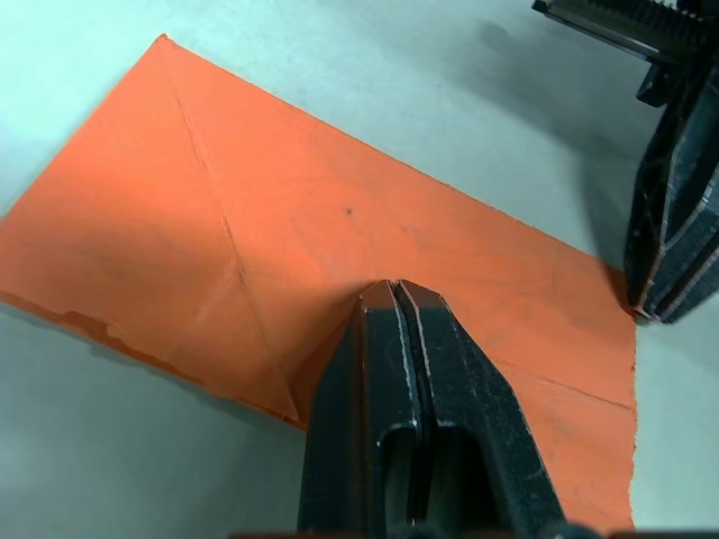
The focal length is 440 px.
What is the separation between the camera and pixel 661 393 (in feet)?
0.36

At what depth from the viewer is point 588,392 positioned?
0.10 meters

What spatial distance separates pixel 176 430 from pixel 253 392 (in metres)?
0.02

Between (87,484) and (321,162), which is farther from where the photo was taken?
(321,162)

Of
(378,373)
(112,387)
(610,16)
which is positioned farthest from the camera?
(610,16)

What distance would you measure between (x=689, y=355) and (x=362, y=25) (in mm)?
136

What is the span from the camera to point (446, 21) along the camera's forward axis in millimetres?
152

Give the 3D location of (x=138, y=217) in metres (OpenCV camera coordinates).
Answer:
(-0.045, -0.011, 0.091)

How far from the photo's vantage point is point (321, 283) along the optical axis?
0.324 feet

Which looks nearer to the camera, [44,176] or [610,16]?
[44,176]

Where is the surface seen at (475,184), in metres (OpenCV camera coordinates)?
(0.032, -0.023, 0.123)

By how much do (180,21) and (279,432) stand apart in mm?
110

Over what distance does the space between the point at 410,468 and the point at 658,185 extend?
0.308ft

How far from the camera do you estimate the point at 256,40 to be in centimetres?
12.4

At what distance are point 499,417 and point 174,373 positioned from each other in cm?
6.4

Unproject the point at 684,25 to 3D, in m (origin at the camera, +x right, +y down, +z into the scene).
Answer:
(0.088, -0.066, 0.118)

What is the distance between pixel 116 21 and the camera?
4.49 inches

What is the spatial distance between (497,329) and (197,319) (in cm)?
6.7

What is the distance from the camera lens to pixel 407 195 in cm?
11.8

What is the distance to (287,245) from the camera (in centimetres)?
10.0

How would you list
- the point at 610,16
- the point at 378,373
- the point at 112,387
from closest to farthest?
1. the point at 378,373
2. the point at 112,387
3. the point at 610,16

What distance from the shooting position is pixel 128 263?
0.09 metres
